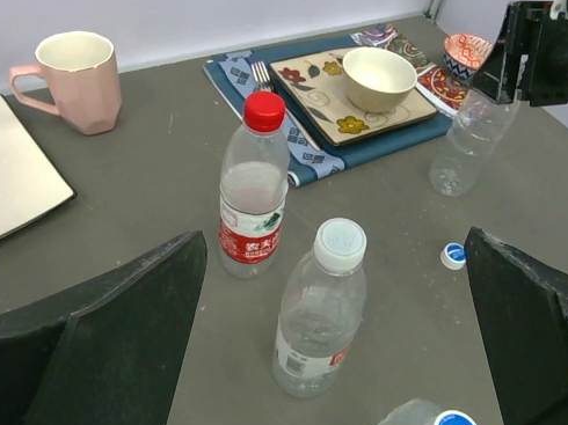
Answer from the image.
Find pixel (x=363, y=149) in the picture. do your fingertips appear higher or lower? lower
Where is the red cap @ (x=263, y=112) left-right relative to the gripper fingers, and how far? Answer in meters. 0.053 to the left
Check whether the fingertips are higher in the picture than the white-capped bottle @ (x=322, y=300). yes
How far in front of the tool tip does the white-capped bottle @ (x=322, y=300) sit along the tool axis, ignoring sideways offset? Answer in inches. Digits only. 2.2
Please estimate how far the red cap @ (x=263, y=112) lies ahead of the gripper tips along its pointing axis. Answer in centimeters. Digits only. 18.0
